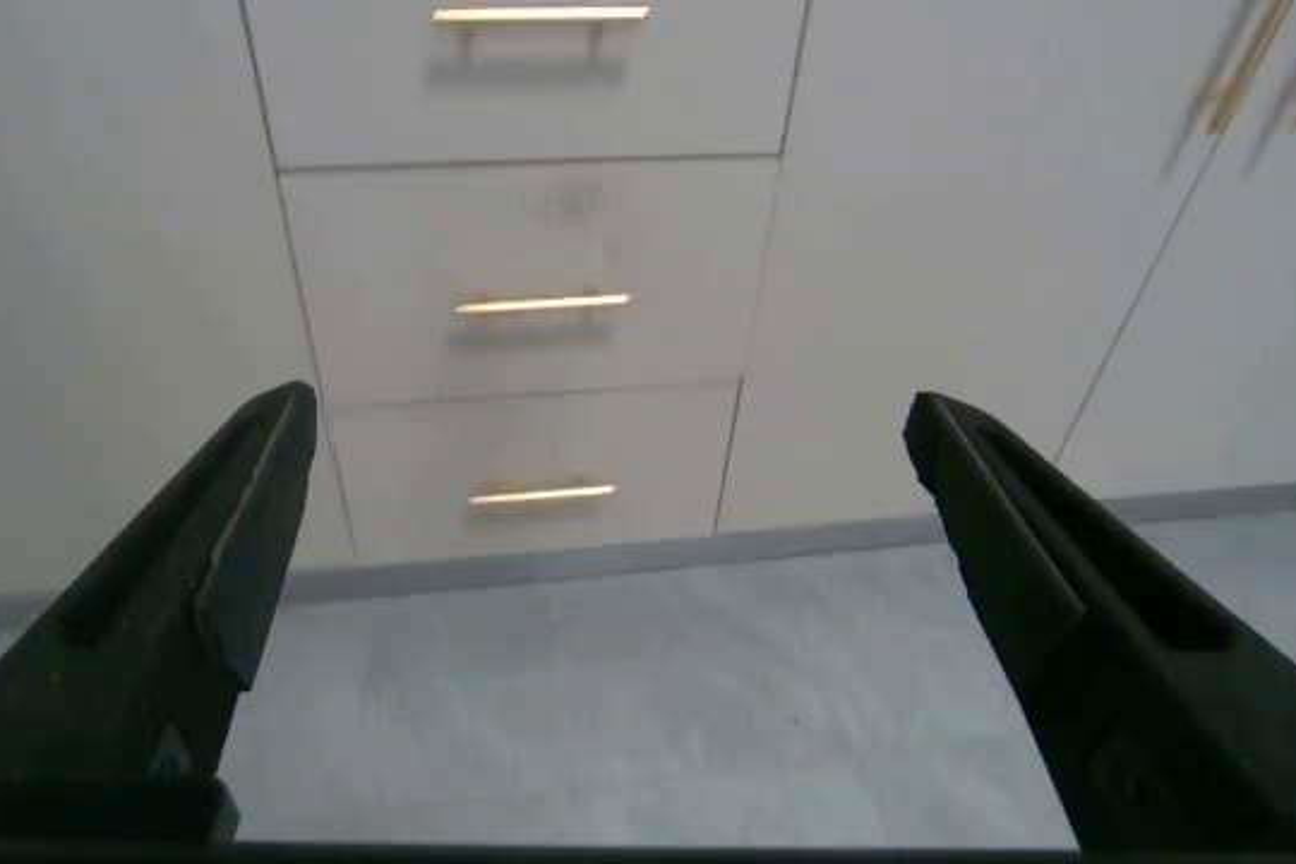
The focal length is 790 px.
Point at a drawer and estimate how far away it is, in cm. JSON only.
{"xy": [397, 87], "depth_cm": 53.7}
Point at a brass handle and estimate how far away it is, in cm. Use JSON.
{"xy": [1232, 94], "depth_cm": 63.5}
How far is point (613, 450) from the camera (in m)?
0.77
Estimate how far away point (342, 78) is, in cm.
52.7
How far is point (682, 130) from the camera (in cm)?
58.6
